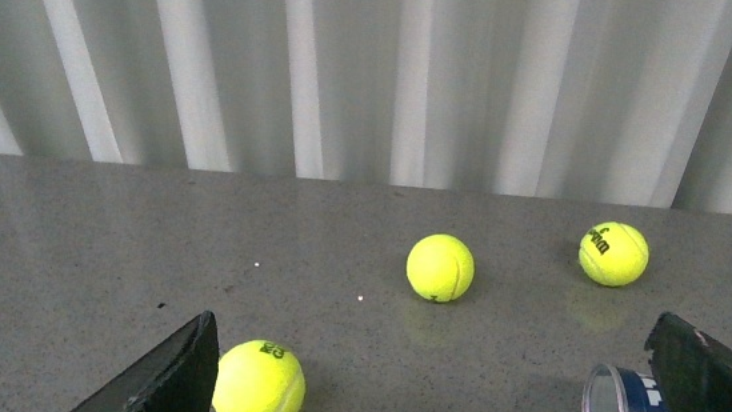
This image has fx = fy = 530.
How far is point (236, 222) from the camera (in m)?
0.641
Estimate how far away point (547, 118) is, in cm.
66.6
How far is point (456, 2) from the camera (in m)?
0.609
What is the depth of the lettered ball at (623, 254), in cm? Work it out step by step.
True span ≈ 6.7 cm
Endpoints: (579, 254), (648, 254)
Span in pixels = 648 − 579 = 69 px
Depth = focal length × true span / span in pixels = 530 × 6.7 / 69 = 51.5 cm
